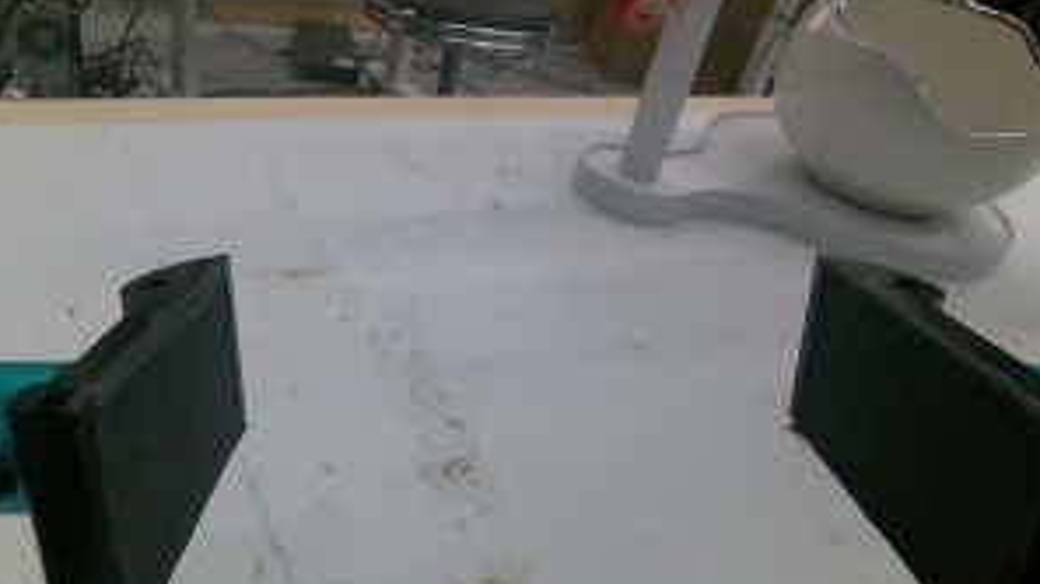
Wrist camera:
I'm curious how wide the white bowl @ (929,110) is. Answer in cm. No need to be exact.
13 centimeters
